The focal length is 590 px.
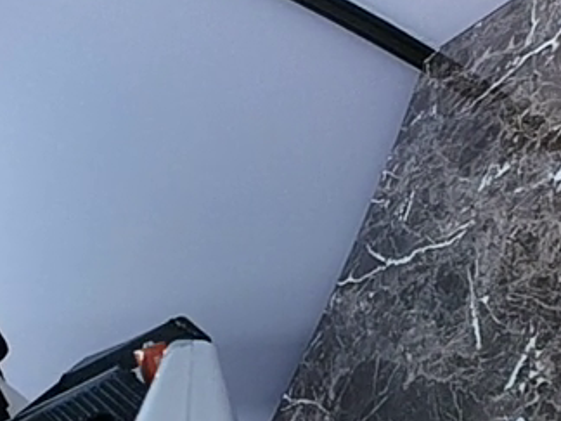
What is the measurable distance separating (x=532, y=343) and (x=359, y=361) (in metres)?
0.260

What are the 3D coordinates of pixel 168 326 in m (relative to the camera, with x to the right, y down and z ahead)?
(-0.040, 0.042, 0.207)

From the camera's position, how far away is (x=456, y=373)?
0.425m

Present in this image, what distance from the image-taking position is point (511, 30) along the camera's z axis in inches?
23.27

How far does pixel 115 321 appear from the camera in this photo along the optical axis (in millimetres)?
746

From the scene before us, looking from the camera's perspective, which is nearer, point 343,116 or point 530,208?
point 530,208

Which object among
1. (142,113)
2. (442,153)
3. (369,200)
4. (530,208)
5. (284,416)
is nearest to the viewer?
(530,208)

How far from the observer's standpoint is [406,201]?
0.677 metres

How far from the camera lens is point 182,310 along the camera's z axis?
769mm

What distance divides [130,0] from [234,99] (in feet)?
0.682

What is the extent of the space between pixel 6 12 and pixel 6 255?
1.140ft

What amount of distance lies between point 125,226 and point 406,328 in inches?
15.78

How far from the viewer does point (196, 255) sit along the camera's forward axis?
77.9cm

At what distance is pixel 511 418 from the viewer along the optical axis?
34.2cm

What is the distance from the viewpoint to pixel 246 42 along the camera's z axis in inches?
32.65

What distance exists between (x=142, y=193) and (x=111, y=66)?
0.599 ft

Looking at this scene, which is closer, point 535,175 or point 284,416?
point 535,175

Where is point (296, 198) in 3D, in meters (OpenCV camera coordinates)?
(0.023, -0.017, 0.820)

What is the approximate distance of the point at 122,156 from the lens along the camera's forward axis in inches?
30.29

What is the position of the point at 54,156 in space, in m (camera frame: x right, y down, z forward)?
(-0.299, -0.073, 0.748)

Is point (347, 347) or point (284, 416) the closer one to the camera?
point (347, 347)

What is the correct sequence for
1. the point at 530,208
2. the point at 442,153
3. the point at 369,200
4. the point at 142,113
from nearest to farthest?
1. the point at 530,208
2. the point at 442,153
3. the point at 142,113
4. the point at 369,200

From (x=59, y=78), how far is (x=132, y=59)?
10.4cm
